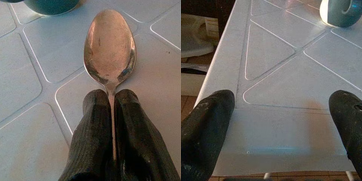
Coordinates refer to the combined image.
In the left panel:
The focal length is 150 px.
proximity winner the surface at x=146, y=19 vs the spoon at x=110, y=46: The spoon at x=110, y=46.
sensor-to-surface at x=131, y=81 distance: 11 cm.
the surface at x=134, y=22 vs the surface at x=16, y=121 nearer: The surface at x=16, y=121.
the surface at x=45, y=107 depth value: 11 cm.
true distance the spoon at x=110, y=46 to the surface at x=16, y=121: 9 cm.
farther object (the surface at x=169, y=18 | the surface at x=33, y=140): The surface at x=169, y=18.
